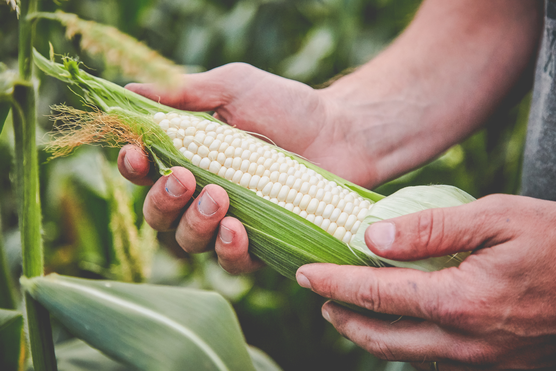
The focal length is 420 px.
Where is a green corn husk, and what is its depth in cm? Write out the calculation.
Pixel: (244, 204)
Endpoints: (34, 58), (451, 265)
Size in pixels = √((451 − 34)² + (265 − 58)²) = 466 px
True size ≈ 26.5 cm
Distance from the camera = focal length × true size / size in pixels = 420 × 26.5 / 466 = 23.9 cm
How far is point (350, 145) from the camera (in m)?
0.34
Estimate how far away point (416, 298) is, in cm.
20.6
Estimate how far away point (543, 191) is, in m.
0.28
